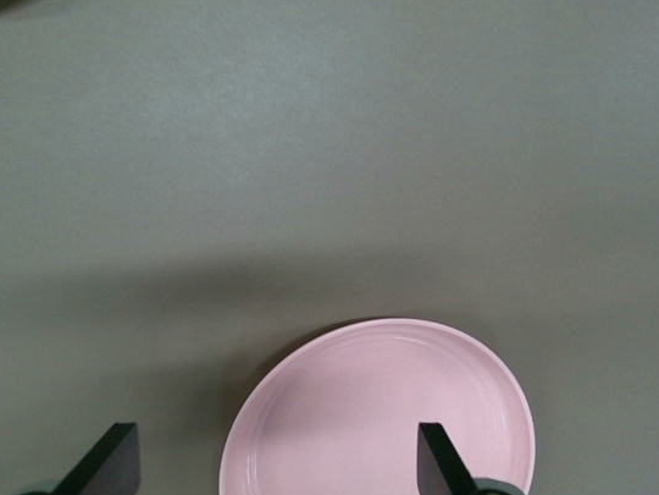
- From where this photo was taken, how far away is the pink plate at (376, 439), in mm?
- Roughly 305 mm.
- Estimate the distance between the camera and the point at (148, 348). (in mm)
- About 271 mm from the camera.
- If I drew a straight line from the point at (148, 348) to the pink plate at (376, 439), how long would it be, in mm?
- About 155 mm, straight-line.
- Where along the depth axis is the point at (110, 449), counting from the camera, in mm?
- It's about 128 mm away.
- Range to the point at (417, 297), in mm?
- The depth is 300 mm.
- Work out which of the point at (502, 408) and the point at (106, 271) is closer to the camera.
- The point at (106, 271) sits closer.
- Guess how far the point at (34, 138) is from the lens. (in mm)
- Roughly 244 mm.
